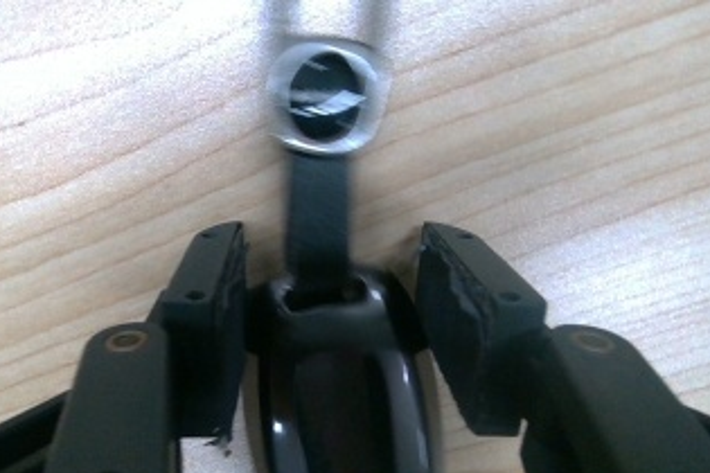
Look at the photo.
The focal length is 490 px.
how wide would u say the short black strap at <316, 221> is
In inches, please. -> 0.5
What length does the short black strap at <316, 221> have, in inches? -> 1.0
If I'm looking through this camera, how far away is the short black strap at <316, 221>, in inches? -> 3.7
